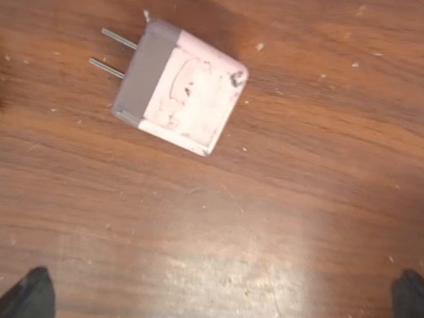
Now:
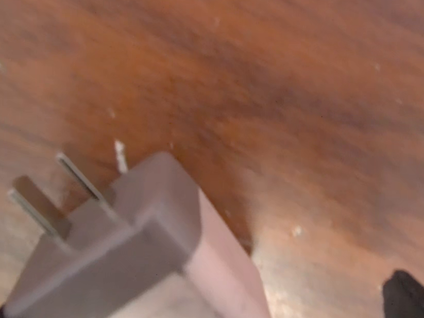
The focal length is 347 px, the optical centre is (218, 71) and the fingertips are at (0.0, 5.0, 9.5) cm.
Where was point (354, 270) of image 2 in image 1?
[302, 65]
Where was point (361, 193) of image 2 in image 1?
[292, 13]
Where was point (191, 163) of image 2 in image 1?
[186, 14]
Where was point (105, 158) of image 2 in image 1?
[140, 22]
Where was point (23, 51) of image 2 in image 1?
out of view
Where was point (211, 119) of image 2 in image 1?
out of view
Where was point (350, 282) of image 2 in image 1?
[302, 73]
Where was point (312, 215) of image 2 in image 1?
[266, 34]
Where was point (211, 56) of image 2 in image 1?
out of view
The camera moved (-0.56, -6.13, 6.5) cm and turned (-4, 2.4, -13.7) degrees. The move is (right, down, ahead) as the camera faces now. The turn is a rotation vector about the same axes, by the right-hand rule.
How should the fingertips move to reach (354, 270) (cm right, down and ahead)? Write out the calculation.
In image 1: (302, 65)
Lens distortion: small
Corrected for the turn = (302, 65) rotated by (4, -2.4, 13.7) degrees = (289, 59)
Disparity in y = 59 - 270 = -211 px
Pixels from centre = 59 - 71 = -12 px
Depth = (focal length × move down - pixels from centre × move ahead) / disparity = (347 × (-6.13) - (-12) × 6.5) / (-211) = (-2127.11 - (-78)) / (-211) = -2049.11 / (-211) = 9.7 cm
Right of the camera ≈ 3.8 cm
Down from the camera ≈ 5.2 cm
Offset = (right, down, depth) - fingertips = (3.8, 5.2, 9.7) - (0.0, 5.0, 9.5) = (3.8, 0.2, 0.2) cm
Would closing now pinch that exact spot? maybe
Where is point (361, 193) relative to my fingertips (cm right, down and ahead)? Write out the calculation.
In image 1: (292, 13)
Lens distortion: small
Corrected for the turn = (292, 13) rotated by (4, -2.4, 13.7) degrees = (292, 6)
Disparity in y = 6 - 193 = -187 px
Pixels from centre = 6 - 71 = -65 px
Depth = (focal length × move down - pixels from centre × move ahead) / disparity = (347 × (-6.13) - (-65) × 6.5) / (-187) = (-2127.11 - (-422.5)) / (-187) = -1704.61 / (-187) = 9.1 cm
Right of the camera ≈ 3.8 cm
Down from the camera ≈ 3.0 cm
Offset = (right, down, depth) - fingertips = (3.8, 3.0, 9.1) - (0.0, 5.0, 9.5) = (3.8, -2.0, -0.4) cm
Would closing now pinch that exact spot? no
